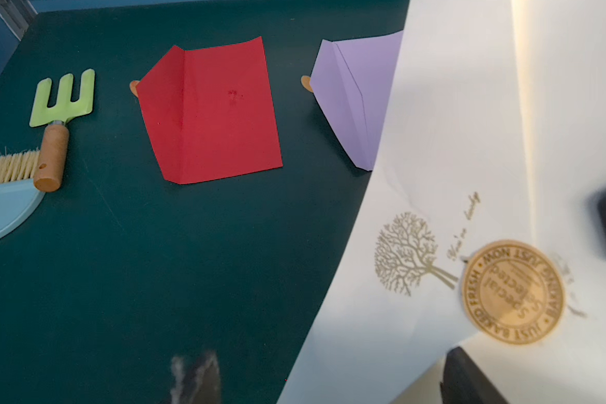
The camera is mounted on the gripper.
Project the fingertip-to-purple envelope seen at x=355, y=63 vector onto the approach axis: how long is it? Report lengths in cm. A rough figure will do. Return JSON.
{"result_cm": 41}
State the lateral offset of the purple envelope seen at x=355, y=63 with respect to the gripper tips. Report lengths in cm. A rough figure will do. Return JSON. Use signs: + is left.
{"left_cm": -3}
